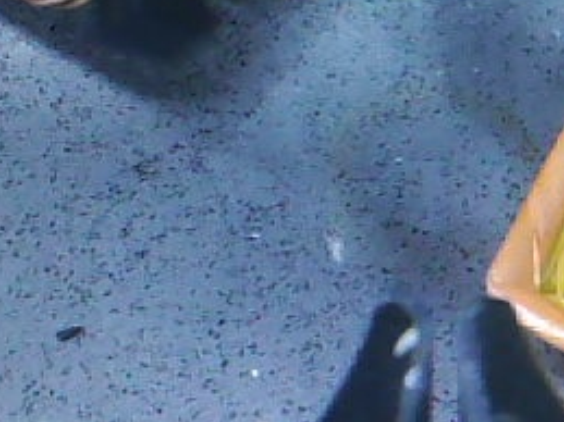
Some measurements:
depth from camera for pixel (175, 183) 41 cm
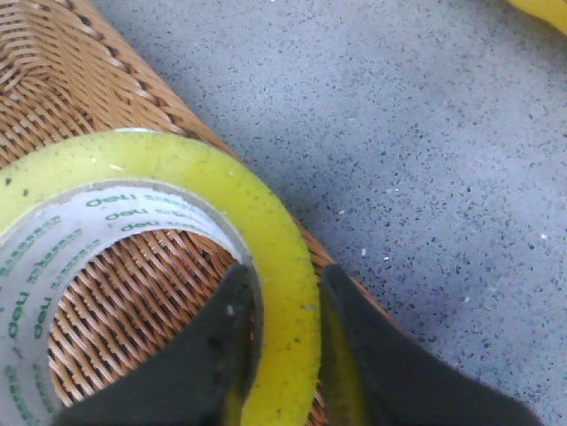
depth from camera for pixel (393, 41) 26 cm
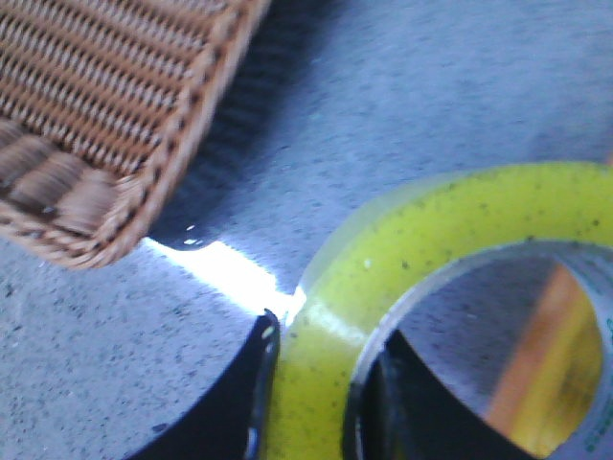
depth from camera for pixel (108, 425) 27 cm
